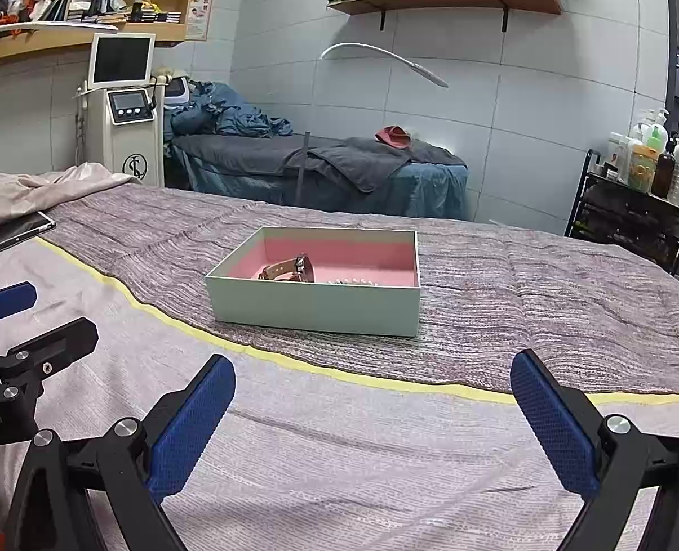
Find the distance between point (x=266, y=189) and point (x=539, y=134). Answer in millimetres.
1109 mm.
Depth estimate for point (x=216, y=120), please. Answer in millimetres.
1819 mm.
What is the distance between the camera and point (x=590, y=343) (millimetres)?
252 mm.
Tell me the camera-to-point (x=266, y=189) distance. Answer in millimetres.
1242 mm.
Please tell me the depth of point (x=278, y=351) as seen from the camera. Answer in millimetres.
283 mm.
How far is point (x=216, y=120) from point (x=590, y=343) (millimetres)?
2086 mm.
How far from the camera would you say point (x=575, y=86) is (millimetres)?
958 mm.
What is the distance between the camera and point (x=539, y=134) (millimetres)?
1139 mm.
